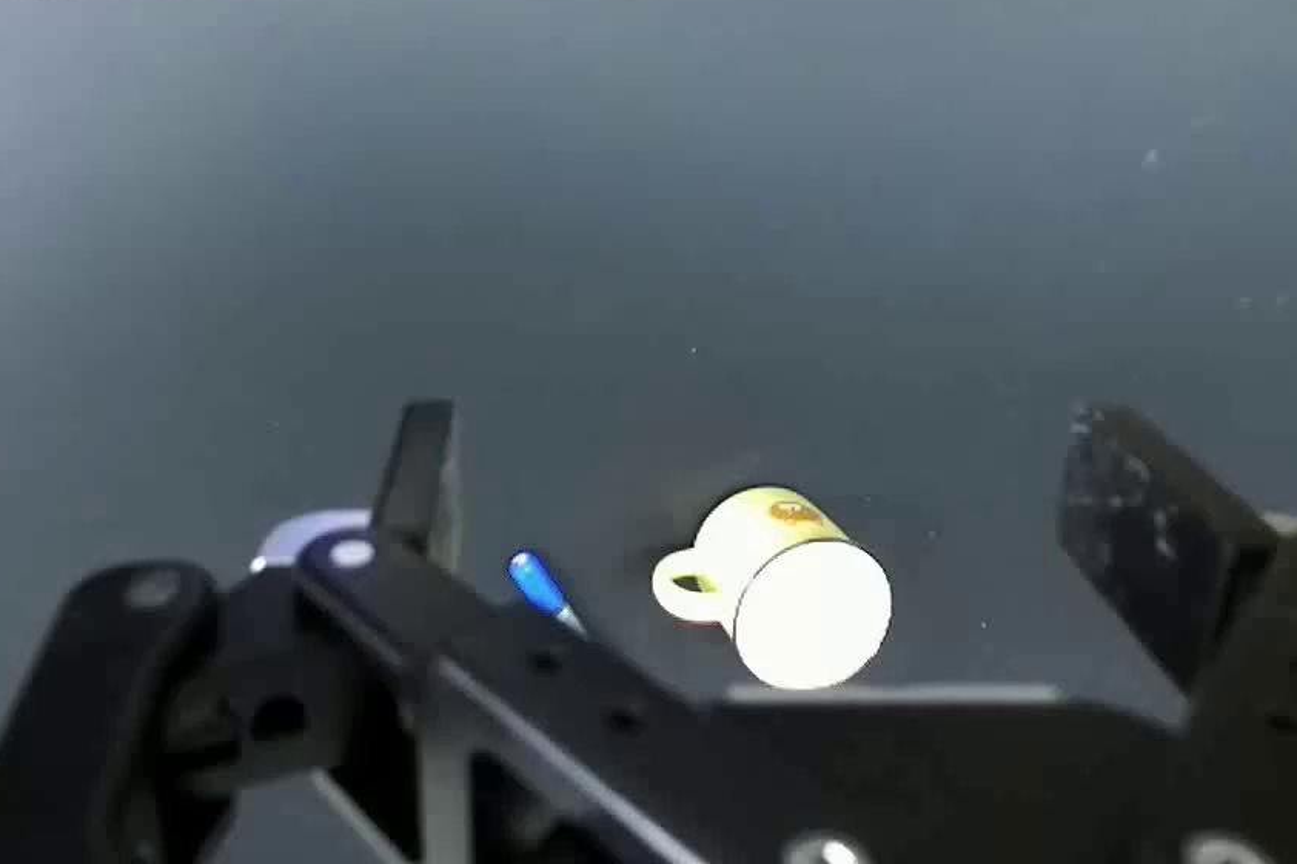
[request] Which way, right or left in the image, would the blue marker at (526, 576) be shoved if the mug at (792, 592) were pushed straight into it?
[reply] left
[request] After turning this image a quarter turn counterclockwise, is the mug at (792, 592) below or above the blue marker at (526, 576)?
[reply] above
